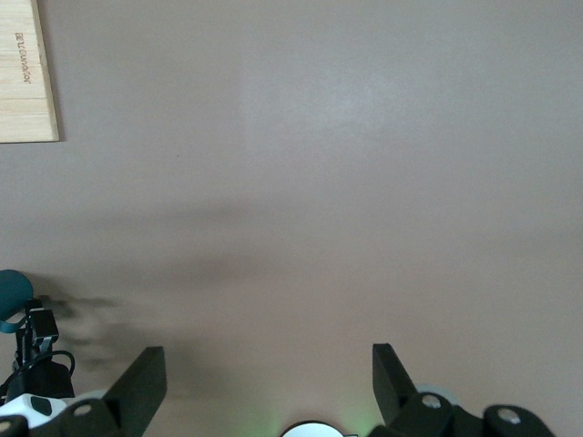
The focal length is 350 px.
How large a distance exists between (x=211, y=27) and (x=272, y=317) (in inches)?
19.21

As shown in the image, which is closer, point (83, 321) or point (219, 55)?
point (219, 55)

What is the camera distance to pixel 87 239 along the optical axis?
59.3cm

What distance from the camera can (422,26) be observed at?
0.548 metres

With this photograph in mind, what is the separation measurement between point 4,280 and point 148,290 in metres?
0.219

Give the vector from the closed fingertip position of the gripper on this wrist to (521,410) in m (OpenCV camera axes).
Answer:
(0.073, -0.007, -0.068)

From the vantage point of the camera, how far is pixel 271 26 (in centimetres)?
54.0

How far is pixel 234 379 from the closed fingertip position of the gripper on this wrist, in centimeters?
55.5

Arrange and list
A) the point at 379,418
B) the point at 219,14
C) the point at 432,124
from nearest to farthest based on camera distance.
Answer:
the point at 219,14 < the point at 432,124 < the point at 379,418

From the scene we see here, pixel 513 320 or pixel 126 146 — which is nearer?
pixel 126 146

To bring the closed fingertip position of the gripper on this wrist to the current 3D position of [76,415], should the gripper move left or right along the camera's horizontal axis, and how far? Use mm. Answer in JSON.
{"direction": "left", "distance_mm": 52}

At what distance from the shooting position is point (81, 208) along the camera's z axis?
58.2 centimetres

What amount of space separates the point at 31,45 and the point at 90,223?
27.6cm

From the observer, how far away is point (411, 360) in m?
0.662

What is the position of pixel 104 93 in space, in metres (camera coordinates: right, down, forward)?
(-0.297, -0.199, 0.549)

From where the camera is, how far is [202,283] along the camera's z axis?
2.020 ft

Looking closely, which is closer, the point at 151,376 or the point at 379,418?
the point at 151,376

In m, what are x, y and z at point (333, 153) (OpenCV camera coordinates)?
(0.066, -0.110, 0.581)

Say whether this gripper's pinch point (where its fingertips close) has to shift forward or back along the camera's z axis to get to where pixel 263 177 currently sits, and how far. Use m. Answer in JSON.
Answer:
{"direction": "forward", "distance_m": 0.421}

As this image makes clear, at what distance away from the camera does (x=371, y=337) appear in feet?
2.130

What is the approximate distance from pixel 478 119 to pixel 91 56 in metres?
0.625

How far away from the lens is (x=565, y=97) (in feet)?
1.895

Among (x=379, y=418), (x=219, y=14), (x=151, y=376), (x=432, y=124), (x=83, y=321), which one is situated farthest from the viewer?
(x=379, y=418)

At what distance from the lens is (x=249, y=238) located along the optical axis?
0.603 meters

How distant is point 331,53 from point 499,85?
11.06 inches

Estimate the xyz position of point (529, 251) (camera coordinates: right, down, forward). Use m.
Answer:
(0.425, 0.057, 0.629)

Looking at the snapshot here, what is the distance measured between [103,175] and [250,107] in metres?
0.264
